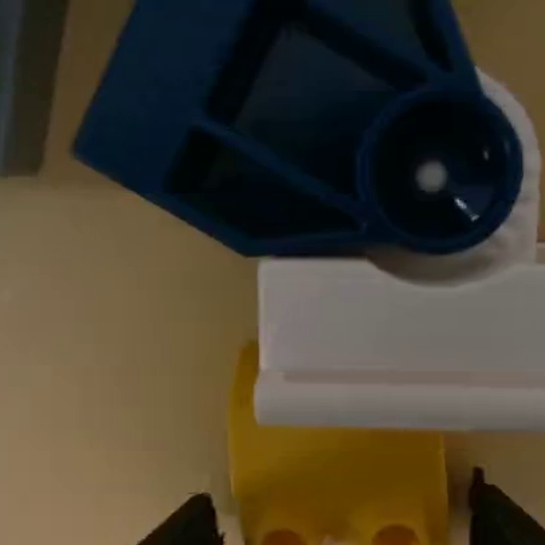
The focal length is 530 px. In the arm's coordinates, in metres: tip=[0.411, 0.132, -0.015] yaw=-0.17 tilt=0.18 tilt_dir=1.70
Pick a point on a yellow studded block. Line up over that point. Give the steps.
Yellow studded block: at (344, 516)
Where the gripper would land: (344, 517)
Gap right in the picture ≈ 0.001 m
Gap up in the picture ≈ 0.011 m
Picture right, in the arm's axes = (cos(yaw), sin(yaw)) = (cos(-0.17), sin(-0.17)) = (0.986, -0.169)
Picture up, in the arm's axes = (-sin(yaw), cos(yaw)) = (0.169, 0.986)
Move = gap right × picture right + gap up × picture up = 0.001 × (0.986, -0.169) + 0.011 × (0.169, 0.986) = (0.003, 0.011) m
Target = tip + move = (0.411, 0.132) + (0.003, 0.011) = (0.414, 0.143) m
Length of the move = √(0.003² + 0.011²) = 0.011 m
Already lined up (within 0.02 m)? 0.011 < 0.02, so yes
